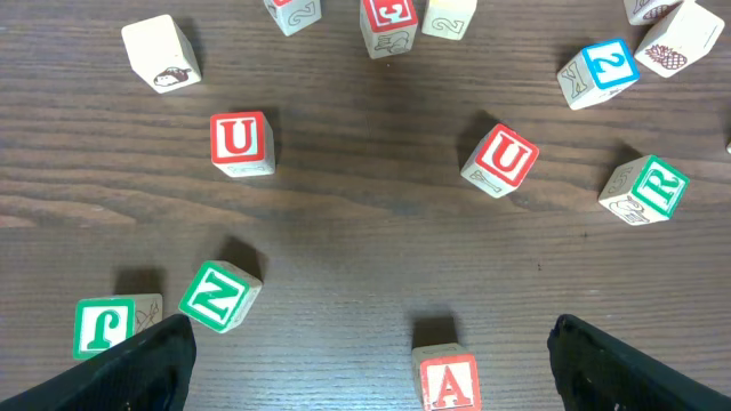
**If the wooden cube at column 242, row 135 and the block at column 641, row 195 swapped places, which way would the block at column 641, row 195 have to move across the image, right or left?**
left

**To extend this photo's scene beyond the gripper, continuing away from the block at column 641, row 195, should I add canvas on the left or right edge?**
left

